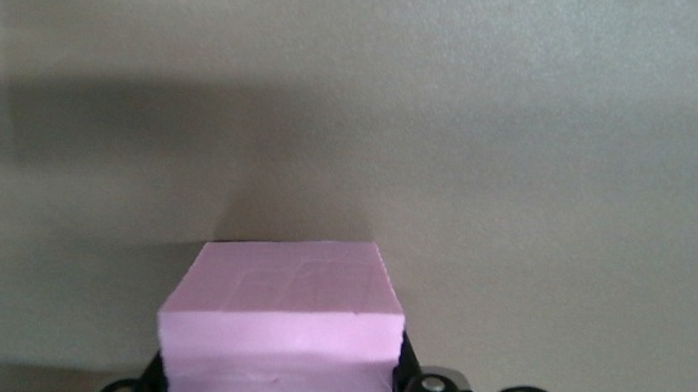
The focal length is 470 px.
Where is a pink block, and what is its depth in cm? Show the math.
Pixel: (282, 332)
Endpoints: (162, 350), (398, 350)
Size in pixels = 398 - 162 = 236 px
Real size ≈ 6.0 cm
Distance = focal length * real size / size in pixels = 470 * 6.0 / 236 = 11.9 cm
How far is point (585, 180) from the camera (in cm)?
16.8
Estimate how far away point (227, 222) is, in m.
0.173
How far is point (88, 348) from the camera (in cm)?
18.5
